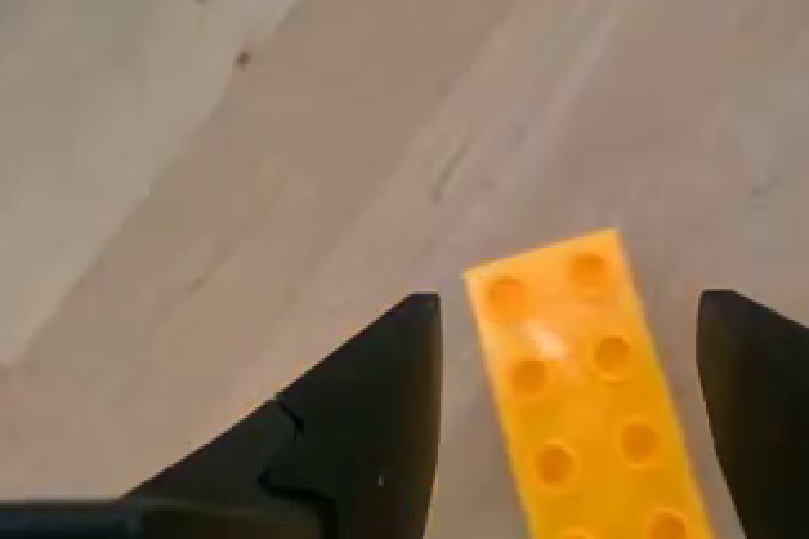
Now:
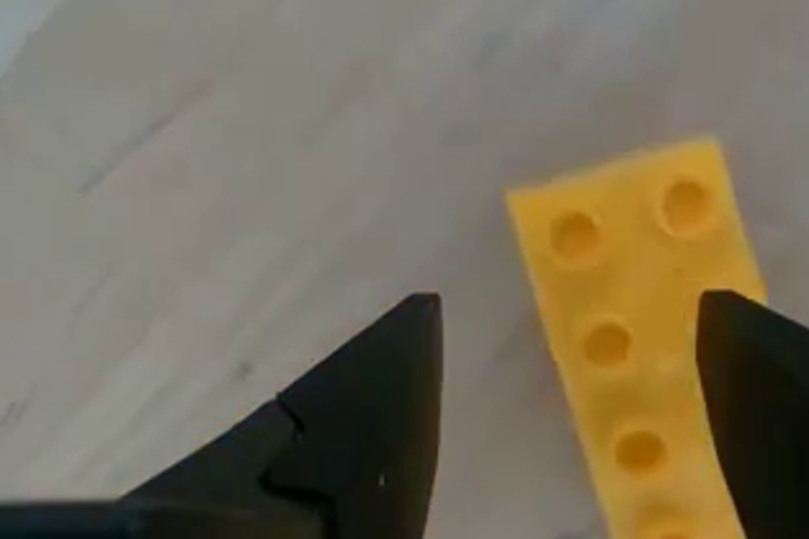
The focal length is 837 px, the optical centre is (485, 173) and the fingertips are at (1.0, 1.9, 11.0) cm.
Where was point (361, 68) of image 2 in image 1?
[347, 212]
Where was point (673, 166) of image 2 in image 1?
[581, 246]
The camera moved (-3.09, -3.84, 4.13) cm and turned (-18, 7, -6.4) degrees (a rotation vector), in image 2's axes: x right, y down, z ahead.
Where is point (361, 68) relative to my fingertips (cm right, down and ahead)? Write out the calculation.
Same point in image 1: (347, 212)
Lens distortion: small
With the camera's turn undone = (347, 212) rotated by (18, -7, 6.4) degrees = (243, -82)
Shift in y = -82 - 68 = -150 px
Pixels from centre = -82 - 173 = -255 px
Depth = (focal length × move down - pixels from centre × move ahead) / shift = (837 × (-3.84) - (-255) × 4.13) / (-150) = (-3214.08 - (-1053.15)) / (-150) = -2160.93 / (-150) = 14.4 cm
Right of the camera = (x - centre x) × depth / focal length = (361 - 485) × 14.4 / 837 = -2.1 cm
Down from the camera = (y - centre y) × depth / focal length = (68 - 173) × 14.4 / 837 = -1.8 cm
Offset = (right, down, depth) - fingertips = (-2.1, -1.8, 14.4) - (1.0, 1.9, 11.0) = (-3.1, -3.7, 3.4) cm
Would the fingertips close on that exact spot? no
